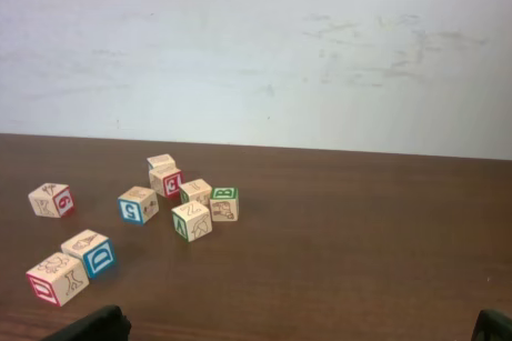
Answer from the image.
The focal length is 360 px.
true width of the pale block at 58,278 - 46 millimetres
